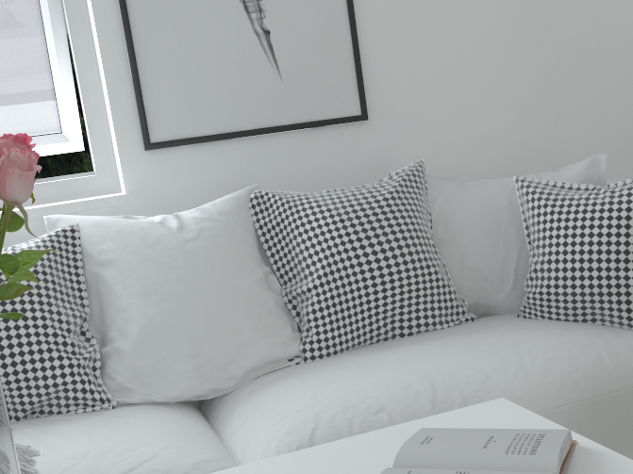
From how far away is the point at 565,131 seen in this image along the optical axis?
2980mm

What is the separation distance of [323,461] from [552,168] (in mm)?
1976

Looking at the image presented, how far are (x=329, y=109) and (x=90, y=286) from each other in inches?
39.2

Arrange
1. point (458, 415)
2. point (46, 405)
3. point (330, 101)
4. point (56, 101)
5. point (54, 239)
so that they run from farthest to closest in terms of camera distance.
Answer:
point (56, 101) → point (330, 101) → point (54, 239) → point (46, 405) → point (458, 415)

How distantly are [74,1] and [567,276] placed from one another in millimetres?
1654

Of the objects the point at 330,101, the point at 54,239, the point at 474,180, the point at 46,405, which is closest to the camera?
the point at 46,405

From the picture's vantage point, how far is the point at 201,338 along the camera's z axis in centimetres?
201

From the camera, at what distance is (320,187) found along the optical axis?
2.71m

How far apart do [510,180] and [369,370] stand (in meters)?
0.82

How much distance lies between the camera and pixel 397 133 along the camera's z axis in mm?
2780

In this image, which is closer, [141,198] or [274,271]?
[274,271]

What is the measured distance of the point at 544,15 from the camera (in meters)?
2.92

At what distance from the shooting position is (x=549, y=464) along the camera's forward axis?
1.07 m

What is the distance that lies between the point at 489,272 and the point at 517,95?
0.87 metres

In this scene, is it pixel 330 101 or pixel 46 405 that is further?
pixel 330 101

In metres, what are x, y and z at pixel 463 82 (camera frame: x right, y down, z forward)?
(0.50, -0.52, 2.84)

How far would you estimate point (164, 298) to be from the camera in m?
2.03

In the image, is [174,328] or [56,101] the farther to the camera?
[56,101]

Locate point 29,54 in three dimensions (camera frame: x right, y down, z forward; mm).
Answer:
(-929, -591, 2769)

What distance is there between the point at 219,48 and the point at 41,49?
64 cm

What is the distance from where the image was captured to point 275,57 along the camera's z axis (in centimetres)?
263

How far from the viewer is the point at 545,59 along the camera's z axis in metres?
2.94

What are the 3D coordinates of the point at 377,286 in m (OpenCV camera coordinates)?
(0.16, 0.13, 2.13)
